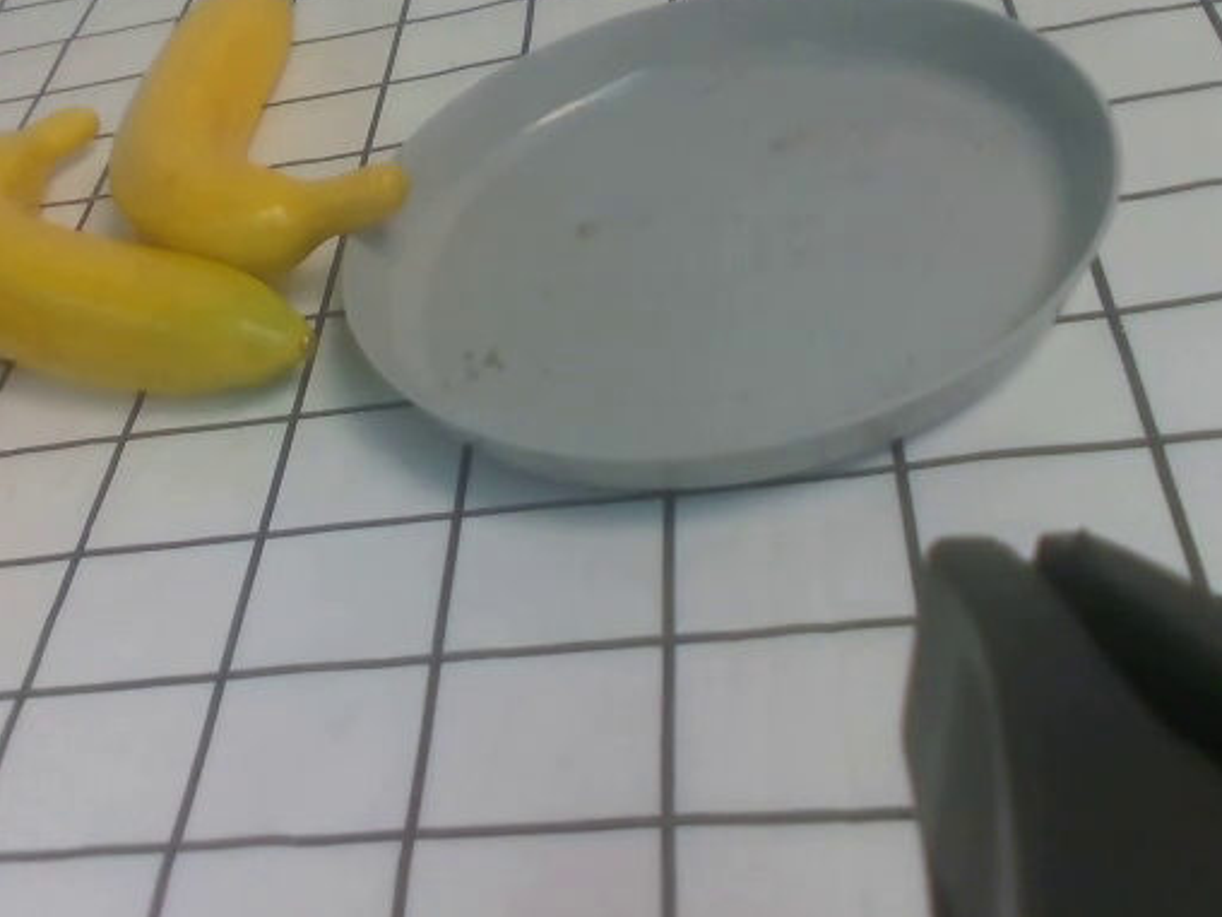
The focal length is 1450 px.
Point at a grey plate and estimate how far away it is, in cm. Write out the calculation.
Position in the image: (744, 232)
Opposite edges: (344, 308), (1116, 168)
Size in the image = √((1116 − 344)² + (308 − 168)²) = 785 px
Real size ≈ 18.6 cm
Distance from the camera = focal length × real size / size in the image = 1450 × 18.6 / 785 = 34.4 cm
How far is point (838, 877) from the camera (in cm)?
24.6
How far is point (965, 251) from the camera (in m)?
0.344
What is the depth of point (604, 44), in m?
0.438
